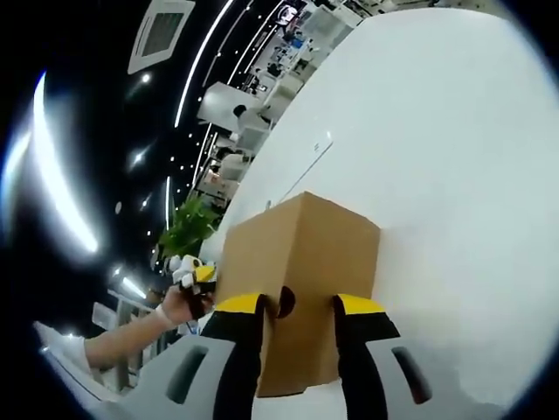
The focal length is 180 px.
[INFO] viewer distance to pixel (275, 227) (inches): 5.5
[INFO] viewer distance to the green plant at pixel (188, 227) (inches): 26.9
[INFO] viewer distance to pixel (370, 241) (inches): 6.0
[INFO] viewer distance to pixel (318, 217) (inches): 4.9
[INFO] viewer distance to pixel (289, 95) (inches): 113.2
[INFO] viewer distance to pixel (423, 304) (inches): 4.0
